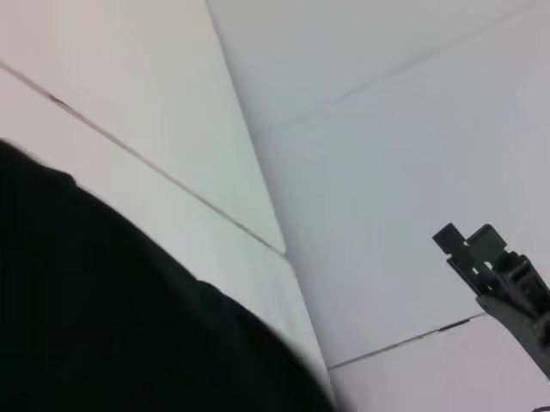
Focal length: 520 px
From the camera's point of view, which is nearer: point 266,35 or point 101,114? point 101,114
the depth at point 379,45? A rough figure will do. roughly 81 cm
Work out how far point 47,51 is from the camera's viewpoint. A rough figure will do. roughly 36 cm
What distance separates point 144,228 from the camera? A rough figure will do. roughly 38 cm
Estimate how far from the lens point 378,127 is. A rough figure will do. roughly 78 cm
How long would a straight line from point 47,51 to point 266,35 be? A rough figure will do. roughly 57 cm
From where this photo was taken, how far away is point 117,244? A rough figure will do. roughly 33 cm
